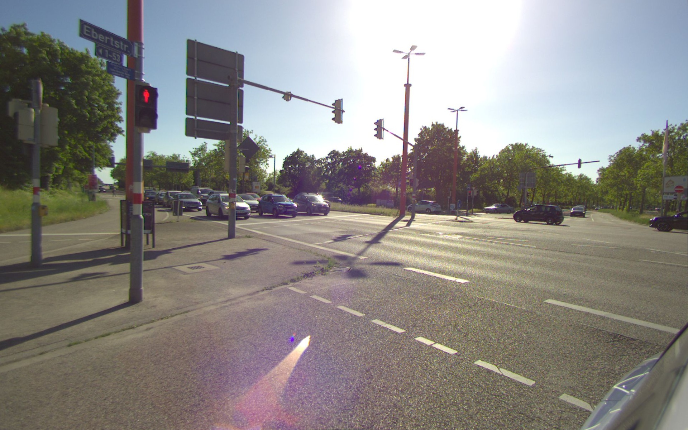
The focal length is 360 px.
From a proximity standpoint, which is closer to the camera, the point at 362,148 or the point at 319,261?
the point at 319,261

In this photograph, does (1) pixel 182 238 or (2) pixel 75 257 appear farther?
(1) pixel 182 238

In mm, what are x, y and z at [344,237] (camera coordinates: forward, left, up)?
(13085, -191, -949)

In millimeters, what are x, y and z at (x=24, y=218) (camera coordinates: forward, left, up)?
(15123, 13395, -318)

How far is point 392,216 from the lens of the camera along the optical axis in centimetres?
2621

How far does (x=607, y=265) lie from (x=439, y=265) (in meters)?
4.28

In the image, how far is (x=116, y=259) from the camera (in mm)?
7879

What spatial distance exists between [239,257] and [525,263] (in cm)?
705

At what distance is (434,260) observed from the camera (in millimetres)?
8989

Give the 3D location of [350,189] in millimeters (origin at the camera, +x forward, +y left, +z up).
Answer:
(79369, -2478, 4631)

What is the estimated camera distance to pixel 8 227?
13.3 m

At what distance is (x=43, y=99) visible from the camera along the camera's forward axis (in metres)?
6.93

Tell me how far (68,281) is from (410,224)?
15.9 m

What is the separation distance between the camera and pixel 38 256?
8.04 meters

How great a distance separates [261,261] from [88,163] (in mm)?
40015

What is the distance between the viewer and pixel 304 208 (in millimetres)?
27236

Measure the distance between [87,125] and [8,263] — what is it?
84.6ft

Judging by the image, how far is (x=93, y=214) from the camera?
2229cm

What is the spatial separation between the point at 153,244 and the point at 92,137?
87.0 feet

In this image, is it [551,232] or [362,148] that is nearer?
[551,232]

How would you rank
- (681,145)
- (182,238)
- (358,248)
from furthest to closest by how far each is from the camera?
(681,145), (182,238), (358,248)

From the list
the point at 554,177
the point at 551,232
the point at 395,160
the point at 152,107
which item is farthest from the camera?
the point at 554,177

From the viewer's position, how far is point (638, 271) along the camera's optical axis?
8.06 metres
